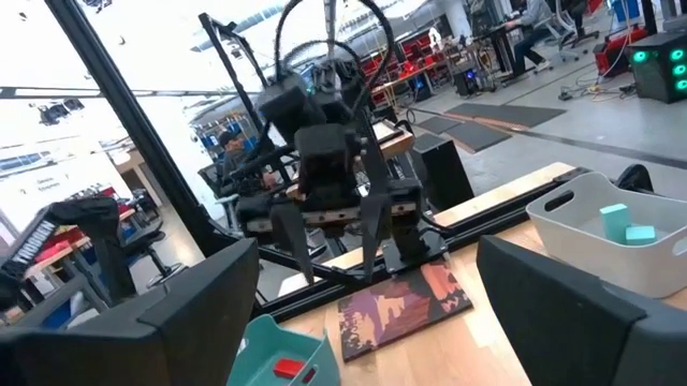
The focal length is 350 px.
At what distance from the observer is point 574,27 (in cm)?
498.4

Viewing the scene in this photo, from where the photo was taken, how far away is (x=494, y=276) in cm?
9.7

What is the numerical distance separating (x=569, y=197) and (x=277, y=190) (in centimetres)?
49.6

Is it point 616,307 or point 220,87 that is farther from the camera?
point 220,87

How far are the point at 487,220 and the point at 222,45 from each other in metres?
1.807

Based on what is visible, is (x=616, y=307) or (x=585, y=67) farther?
(x=585, y=67)

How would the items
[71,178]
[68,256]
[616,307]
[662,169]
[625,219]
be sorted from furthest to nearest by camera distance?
[71,178], [68,256], [662,169], [625,219], [616,307]

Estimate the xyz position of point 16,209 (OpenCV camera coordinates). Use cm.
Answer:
(-335.3, 20.6, 353.6)

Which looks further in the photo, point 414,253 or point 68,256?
point 68,256

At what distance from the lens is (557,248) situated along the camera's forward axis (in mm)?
503

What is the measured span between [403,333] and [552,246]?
10.21 inches

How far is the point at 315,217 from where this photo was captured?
343mm

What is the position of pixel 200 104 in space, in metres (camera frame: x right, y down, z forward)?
(-1.777, -1.067, 4.323)

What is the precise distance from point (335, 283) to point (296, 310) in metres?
0.096

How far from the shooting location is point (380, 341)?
532 millimetres

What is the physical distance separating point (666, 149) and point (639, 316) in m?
2.962

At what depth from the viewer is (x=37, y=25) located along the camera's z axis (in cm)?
312.3

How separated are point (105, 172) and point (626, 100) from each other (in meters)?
5.617

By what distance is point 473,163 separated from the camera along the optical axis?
339.0 cm

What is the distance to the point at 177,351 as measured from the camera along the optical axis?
61 millimetres

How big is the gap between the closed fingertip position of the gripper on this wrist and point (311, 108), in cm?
27.2

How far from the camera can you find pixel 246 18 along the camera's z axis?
4423 millimetres

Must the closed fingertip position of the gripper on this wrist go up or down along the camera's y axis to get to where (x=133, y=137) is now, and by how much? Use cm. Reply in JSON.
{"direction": "up", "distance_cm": 11.2}

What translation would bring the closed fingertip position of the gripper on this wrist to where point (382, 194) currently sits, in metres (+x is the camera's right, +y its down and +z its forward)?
(0.028, -0.014, 0.227)

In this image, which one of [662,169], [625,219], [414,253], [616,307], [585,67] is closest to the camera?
[616,307]

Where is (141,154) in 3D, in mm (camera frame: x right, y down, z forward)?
(-367, -63, 628)

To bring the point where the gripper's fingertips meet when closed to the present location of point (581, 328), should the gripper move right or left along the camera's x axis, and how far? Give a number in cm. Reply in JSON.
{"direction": "right", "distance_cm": 3.7}
